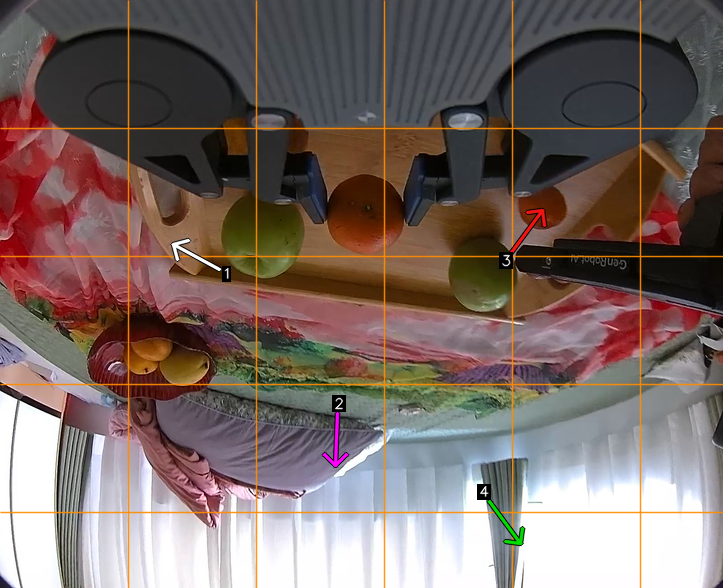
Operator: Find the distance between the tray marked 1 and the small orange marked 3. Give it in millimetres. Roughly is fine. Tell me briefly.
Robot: Around 266 mm, point to point.
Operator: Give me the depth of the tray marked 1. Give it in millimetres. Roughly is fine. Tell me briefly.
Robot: 226 mm, roughly.
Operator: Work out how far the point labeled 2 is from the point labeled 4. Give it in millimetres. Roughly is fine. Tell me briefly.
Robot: Roughly 1145 mm.
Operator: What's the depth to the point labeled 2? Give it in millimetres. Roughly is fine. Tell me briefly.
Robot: The camera is 934 mm from the point labeled 2.
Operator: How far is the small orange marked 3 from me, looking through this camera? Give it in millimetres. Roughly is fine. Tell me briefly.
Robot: I'd estimate 196 mm.
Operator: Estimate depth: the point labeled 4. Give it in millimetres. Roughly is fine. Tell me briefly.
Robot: The depth is 1213 mm.
